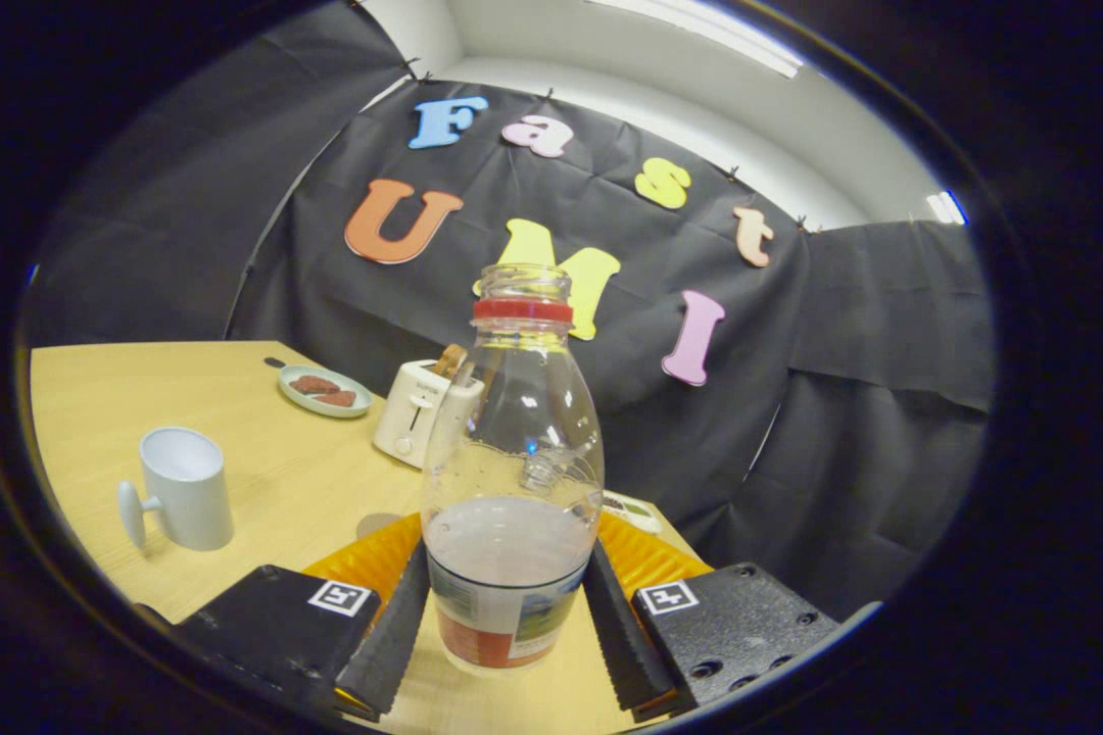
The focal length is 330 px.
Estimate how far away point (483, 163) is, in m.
0.81
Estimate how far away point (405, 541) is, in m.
0.11
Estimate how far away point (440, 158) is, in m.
0.80
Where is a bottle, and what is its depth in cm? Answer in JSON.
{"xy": [513, 455], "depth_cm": 8.8}
